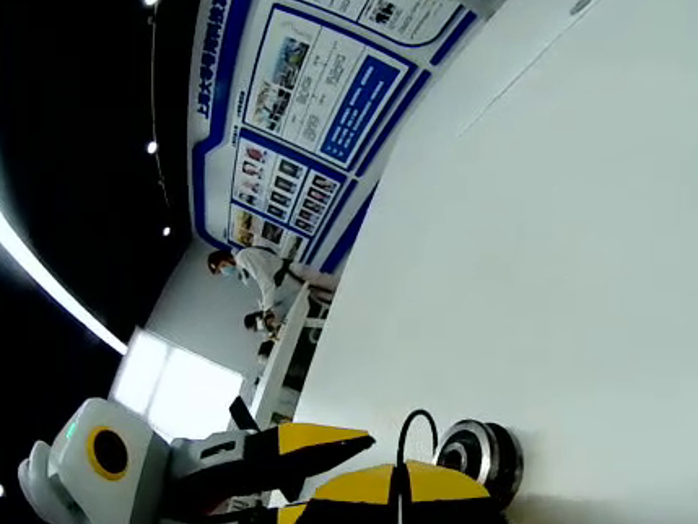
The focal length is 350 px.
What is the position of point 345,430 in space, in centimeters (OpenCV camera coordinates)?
(-0.3, 8.2, 15.4)

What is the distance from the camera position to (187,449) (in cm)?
16.9

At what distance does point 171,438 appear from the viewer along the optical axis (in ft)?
10.746

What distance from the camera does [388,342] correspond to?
1.058ft

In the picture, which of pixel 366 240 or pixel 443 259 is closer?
pixel 443 259

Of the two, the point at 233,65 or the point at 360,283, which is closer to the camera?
the point at 360,283

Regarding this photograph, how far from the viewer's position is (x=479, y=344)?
181mm

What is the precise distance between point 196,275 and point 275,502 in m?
4.338

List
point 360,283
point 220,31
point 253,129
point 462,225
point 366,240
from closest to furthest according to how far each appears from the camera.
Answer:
point 462,225
point 360,283
point 366,240
point 220,31
point 253,129

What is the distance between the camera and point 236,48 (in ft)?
6.984

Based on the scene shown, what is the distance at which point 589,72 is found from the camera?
0.591ft

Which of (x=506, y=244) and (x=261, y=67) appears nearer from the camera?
(x=506, y=244)

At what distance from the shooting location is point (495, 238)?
0.217 meters

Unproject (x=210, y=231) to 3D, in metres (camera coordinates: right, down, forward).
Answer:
(-1.830, -0.427, 4.292)

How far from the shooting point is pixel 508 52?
0.394 meters

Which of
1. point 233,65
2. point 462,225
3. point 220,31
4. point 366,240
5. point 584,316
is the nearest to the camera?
point 584,316

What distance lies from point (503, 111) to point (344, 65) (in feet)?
7.114

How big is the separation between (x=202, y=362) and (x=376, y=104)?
134.07 inches

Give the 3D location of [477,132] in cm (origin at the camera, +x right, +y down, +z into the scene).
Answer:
(14.2, -15.4, 35.9)

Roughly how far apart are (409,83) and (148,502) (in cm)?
243.3

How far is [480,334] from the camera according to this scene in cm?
18.3

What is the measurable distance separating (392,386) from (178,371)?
13.811ft

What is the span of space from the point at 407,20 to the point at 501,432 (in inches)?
88.57
